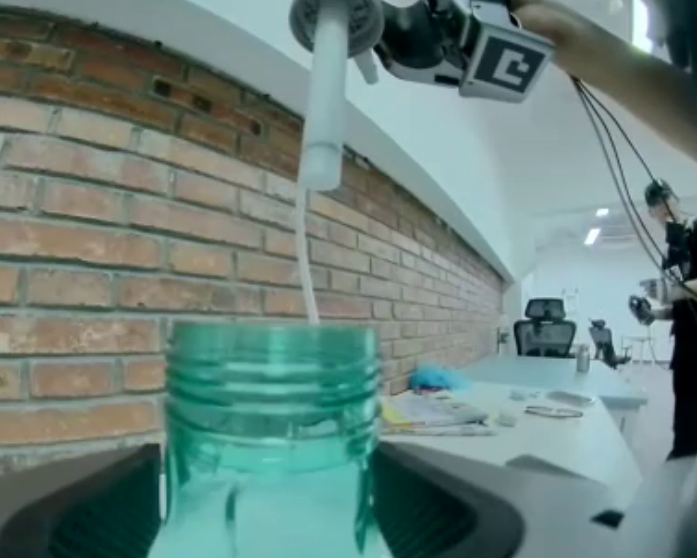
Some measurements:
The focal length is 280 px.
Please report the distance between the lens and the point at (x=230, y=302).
16.9 in
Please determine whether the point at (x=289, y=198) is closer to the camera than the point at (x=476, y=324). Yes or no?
yes
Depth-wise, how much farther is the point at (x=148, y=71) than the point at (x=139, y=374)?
1.8 in
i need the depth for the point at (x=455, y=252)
58.7 in
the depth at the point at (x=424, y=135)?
34.6 in
